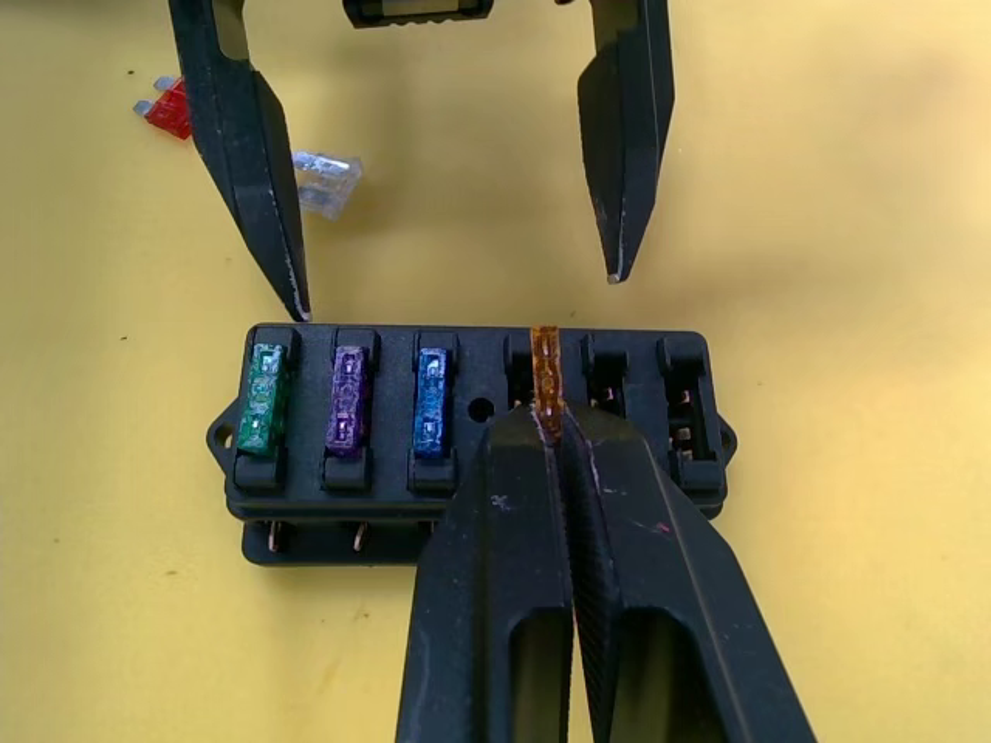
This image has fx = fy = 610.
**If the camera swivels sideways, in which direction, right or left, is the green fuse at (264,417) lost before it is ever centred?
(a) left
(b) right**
(b)

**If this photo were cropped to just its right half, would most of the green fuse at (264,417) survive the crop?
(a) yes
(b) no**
(b)

